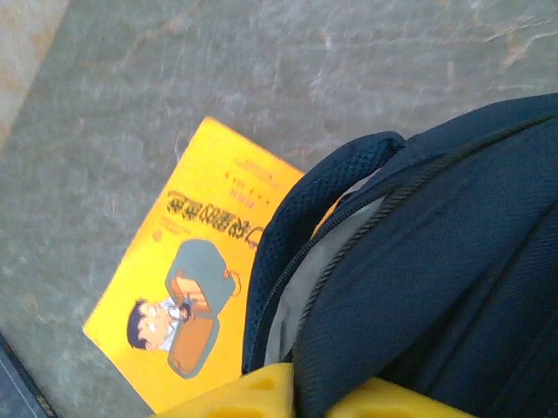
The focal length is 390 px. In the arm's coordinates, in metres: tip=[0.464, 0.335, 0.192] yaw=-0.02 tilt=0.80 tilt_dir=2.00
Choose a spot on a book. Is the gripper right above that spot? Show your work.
Book: at (167, 317)
Where the gripper would land: (423, 353)
Gap right in the picture ≈ -0.190 m
Gap up in the picture ≈ 0.024 m
Picture right, in the arm's axes = (cos(yaw), sin(yaw)) = (cos(-0.02), sin(-0.02)) = (1.000, -0.020)
Picture up, in the arm's axes = (-sin(yaw), cos(yaw)) = (0.020, 1.000)
Move = gap right × picture right + gap up × picture up = -0.190 × (1.000, -0.020) + 0.024 × (0.020, 1.000) = (-0.190, 0.028) m
Target = tip + move = (0.464, 0.335) + (-0.190, 0.028) = (0.274, 0.363) m
Distance to move = √((-0.190)² + 0.028²) = 0.192 m
Lined up (within 0.02 m)? 0.192 ≥ 0.02, so no
